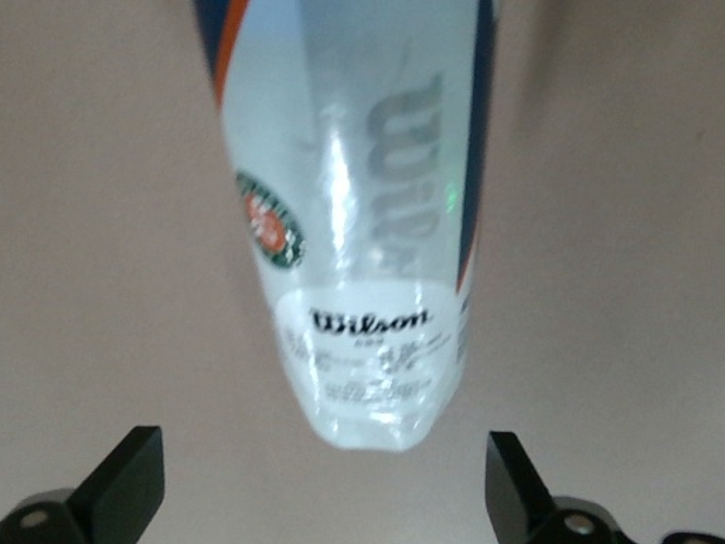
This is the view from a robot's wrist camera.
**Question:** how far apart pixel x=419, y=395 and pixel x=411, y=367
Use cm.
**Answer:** ~1.8 cm

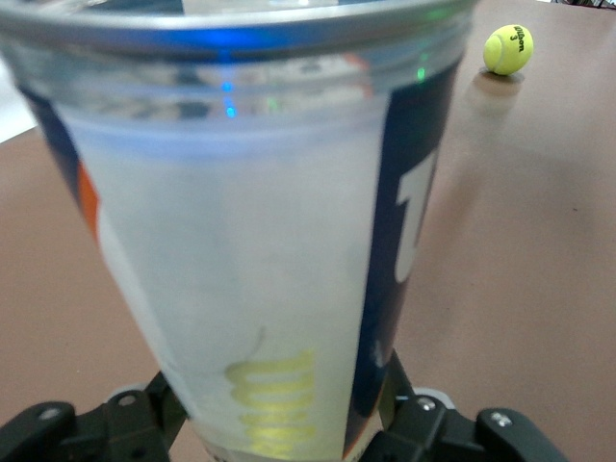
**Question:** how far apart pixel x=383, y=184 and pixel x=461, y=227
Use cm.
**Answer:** ~26.8 cm

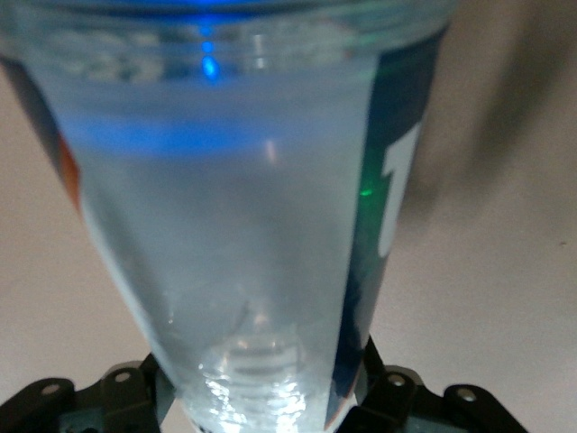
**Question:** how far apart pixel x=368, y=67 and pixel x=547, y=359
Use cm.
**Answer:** ~21.9 cm

